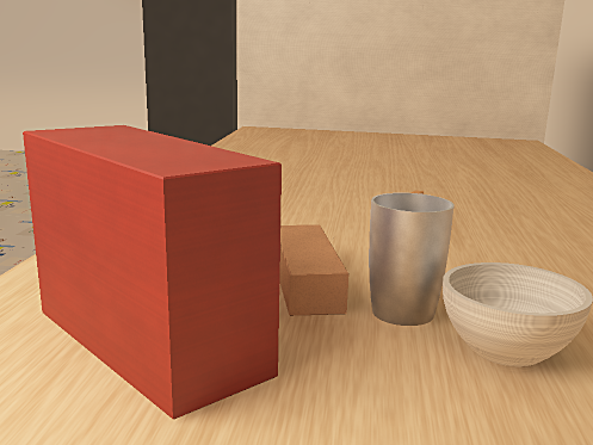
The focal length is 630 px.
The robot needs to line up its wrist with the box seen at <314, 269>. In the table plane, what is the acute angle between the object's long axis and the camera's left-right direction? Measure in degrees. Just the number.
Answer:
83
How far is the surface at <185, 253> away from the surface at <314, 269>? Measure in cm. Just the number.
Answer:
14.6
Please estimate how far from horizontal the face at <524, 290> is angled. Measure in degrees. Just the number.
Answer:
72
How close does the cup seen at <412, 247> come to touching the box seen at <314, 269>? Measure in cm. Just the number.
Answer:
1.4
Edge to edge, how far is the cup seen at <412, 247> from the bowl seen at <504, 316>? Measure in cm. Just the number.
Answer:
0.8
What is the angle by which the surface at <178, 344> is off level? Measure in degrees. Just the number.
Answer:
90
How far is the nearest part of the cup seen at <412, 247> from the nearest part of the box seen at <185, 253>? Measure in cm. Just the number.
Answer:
9.2
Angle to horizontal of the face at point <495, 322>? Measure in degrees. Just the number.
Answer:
82
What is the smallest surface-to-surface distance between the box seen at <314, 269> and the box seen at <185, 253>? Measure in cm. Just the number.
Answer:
5.5
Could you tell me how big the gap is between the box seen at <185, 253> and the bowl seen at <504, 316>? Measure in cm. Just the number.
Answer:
9.7
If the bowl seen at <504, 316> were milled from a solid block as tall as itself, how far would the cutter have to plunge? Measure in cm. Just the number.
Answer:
3.4
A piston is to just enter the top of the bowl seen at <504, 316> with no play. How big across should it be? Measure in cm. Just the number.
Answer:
7.5
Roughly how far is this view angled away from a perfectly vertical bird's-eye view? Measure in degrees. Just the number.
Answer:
74
